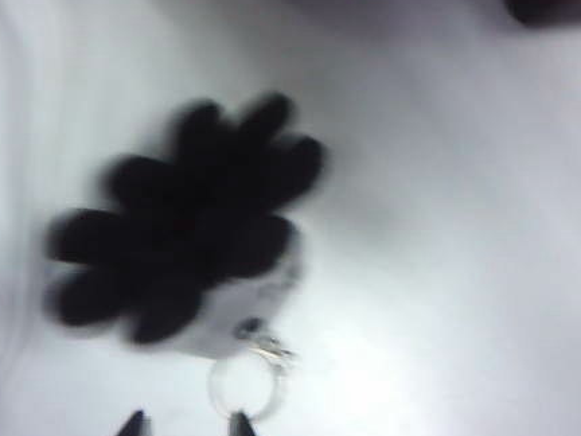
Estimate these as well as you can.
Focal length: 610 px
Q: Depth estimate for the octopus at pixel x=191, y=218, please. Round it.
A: ~7 inches
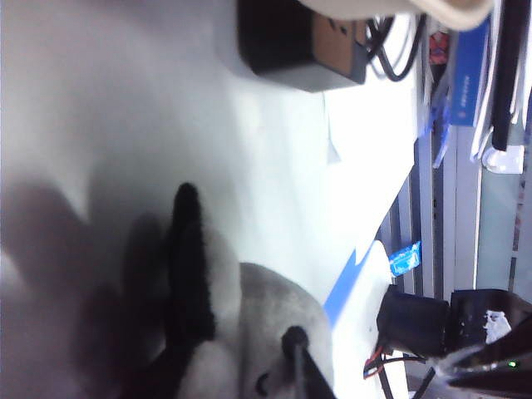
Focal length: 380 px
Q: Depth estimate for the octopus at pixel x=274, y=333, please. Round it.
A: ~4 inches
